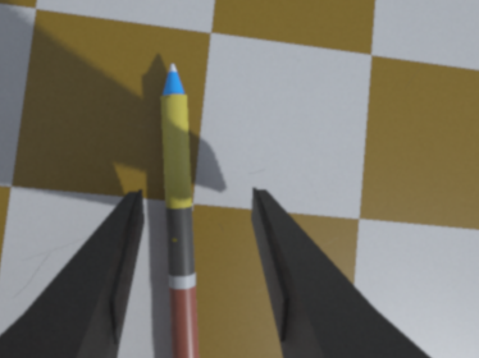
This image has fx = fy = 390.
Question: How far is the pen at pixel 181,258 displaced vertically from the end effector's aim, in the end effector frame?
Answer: 1.3 cm down.

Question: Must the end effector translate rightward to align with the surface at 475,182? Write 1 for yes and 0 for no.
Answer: 1

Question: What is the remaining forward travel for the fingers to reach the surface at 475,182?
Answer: Roughly 1.7 cm.

